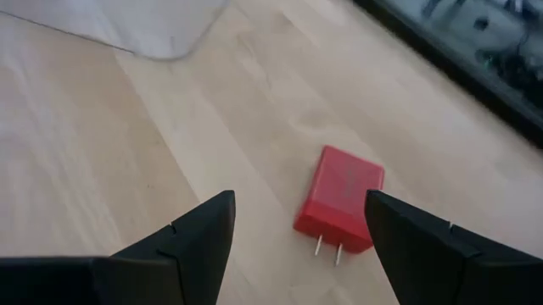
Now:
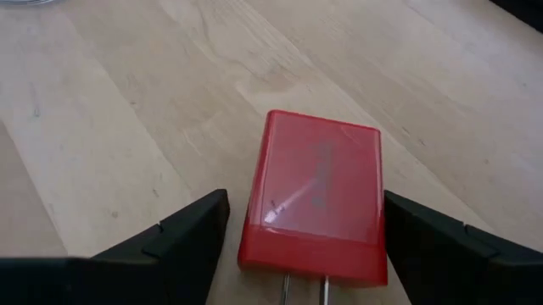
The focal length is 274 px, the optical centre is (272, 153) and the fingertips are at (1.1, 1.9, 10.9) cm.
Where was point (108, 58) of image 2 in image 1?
[213, 98]
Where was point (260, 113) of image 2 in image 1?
[302, 138]
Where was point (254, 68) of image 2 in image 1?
[298, 110]
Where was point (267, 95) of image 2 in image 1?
[306, 127]
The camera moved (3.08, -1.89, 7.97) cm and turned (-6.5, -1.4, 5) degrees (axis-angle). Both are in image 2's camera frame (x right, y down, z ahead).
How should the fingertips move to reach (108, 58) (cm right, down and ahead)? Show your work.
Same point in image 1: (213, 98)
Lens distortion: small
Without the rotation = (213, 98) rotated by (6.5, 1.4, -5) degrees = (212, 70)
Shift in x = 212 - 108 = 104 px
Pixels from centre = 212 - 272 = -60 px
Depth = (focal length * move right - pixels from centre * move ahead) / shift = (274 * 3.08 - (-60) * 7.97) / 104 = (843.92 - (-478.2)) / 104 = 1322.12 / 104 = 12.7 cm
Right of the camera = (x - centre x) * depth / focal length = (108 - 272) * 12.7 / 274 = -7.6 cm
Down from the camera = (y - centre y) * depth / focal length = (58 - 153) * 12.7 / 274 = -4.4 cm
From the fingertips = (right, down, depth) - fingertips = (-7.6, -4.4, 12.7) - (1.1, 1.9, 10.9) = (-8.7, -6.3, 1.8) cm
Between the fingers? no
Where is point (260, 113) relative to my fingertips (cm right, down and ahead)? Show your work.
Same point in image 1: (302, 138)
Lens distortion: small
Without the rotation = (302, 138) rotated by (6.5, 1.4, -5) degrees = (306, 104)
Shift in x = 306 - 260 = 46 px
Pixels from centre = 306 - 272 = 34 px
Depth = (focal length * move right - pixels from centre * move ahead) / shift = (274 * 3.08 - 34 * 7.97) / 46 = (843.92 - 270.98) / 46 = 572.94 / 46 = 12.5 cm
Right of the camera = (x - centre x) * depth / focal length = (260 - 272) * 12.5 / 274 = -0.5 cm
Down from the camera = (y - centre y) * depth / focal length = (113 - 153) * 12.5 / 274 = -1.8 cm
From the fingertips = (right, down, depth) - fingertips = (-0.5, -1.8, 12.5) - (1.1, 1.9, 10.9) = (-1.6, -3.7, 1.6) cm
Between the fingers? no
